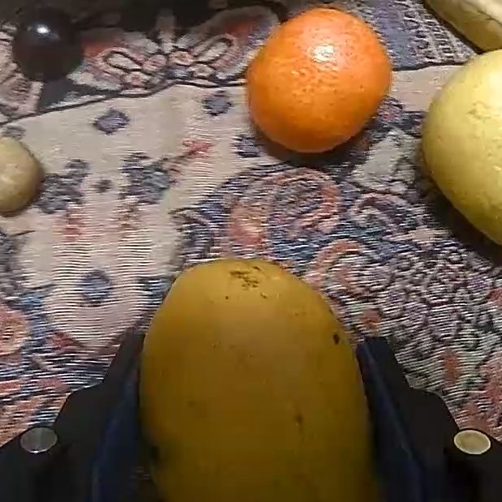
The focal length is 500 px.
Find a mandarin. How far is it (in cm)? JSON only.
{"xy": [321, 77], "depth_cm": 12.9}
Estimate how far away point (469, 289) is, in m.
0.139
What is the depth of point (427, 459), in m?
0.072
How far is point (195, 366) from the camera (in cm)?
9.3
